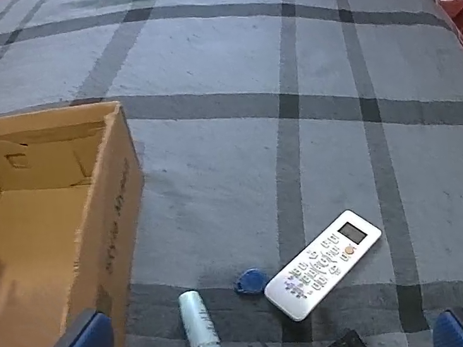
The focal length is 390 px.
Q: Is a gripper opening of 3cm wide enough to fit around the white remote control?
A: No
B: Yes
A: A
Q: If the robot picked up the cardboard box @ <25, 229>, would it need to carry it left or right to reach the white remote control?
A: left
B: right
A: B
